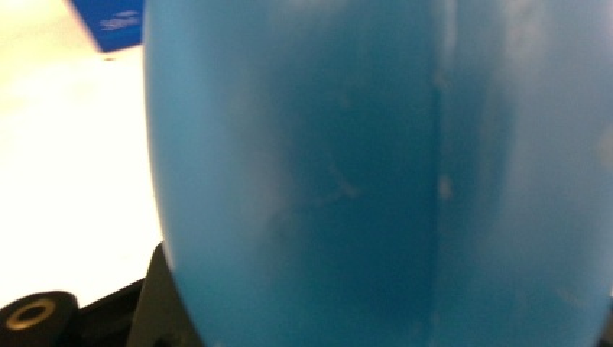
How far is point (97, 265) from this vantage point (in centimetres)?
23.0

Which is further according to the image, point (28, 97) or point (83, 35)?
point (83, 35)

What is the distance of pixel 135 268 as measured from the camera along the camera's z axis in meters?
0.230

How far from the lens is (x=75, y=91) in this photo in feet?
1.044

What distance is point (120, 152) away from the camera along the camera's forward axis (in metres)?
0.281

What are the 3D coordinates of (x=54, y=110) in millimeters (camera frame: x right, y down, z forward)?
(-246, -63, 305)

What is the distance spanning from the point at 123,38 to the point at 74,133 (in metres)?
0.128

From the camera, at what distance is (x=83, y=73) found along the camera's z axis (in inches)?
13.08

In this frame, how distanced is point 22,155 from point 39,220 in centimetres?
7.5

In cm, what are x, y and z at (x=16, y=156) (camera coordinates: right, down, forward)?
(-25.6, -1.6, 27.6)

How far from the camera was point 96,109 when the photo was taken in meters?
0.306

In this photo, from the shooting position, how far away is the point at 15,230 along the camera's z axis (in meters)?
0.242

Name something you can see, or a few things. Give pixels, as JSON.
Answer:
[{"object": "blue bottle", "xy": [376, 174]}]

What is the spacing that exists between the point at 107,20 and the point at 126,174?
18.6 centimetres

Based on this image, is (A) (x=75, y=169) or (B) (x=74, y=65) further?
(B) (x=74, y=65)

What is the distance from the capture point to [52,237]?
240 mm

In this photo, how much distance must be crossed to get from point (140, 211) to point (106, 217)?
0.027 metres
